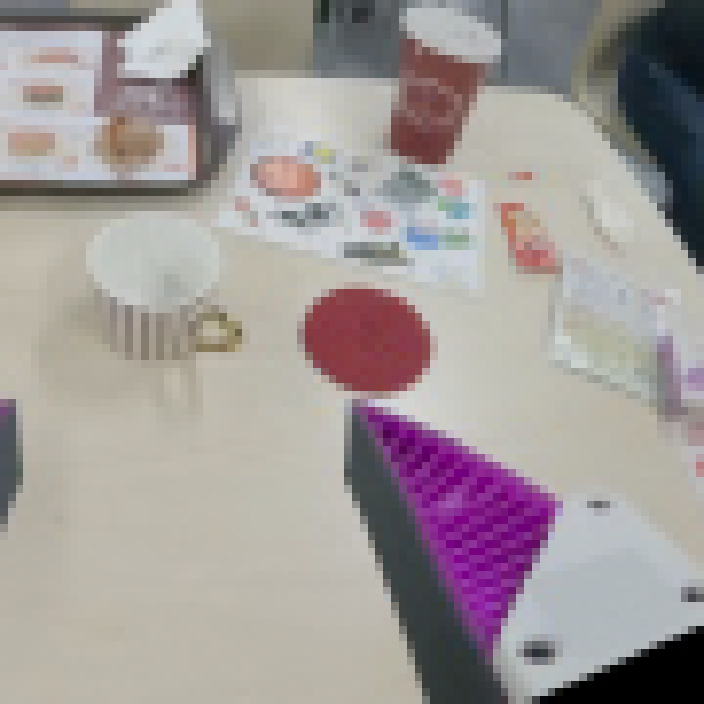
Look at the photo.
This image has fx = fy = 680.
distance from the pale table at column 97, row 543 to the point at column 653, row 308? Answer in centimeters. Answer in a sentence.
The distance of the pale table at column 97, row 543 from the point at column 653, row 308 is about 45.7 centimetres.

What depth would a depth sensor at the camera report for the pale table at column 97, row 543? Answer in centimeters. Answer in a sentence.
The range from the camera to the pale table at column 97, row 543 is 33.3 centimetres.

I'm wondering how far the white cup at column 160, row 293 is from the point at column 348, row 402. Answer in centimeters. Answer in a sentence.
Measured in 3D, the distance from the point at column 348, row 402 to the white cup at column 160, row 293 is 13.5 centimetres.

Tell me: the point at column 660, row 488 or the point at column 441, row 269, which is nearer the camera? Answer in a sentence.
Checking the point at column 660, row 488 against the point at column 441, row 269, the one with less depth is the point at column 660, row 488.

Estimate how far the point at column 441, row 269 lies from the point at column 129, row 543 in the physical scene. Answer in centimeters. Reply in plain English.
Straight-line distance, the point at column 129, row 543 to the point at column 441, row 269: 30.8 centimetres.

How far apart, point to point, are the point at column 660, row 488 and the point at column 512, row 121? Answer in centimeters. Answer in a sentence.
Measured in 3D, the distance from the point at column 660, row 488 to the point at column 512, row 121 is 43.1 centimetres.

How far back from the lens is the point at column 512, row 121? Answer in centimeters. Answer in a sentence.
Relative to the camera, the point at column 512, row 121 sits at a depth of 69.3 centimetres.

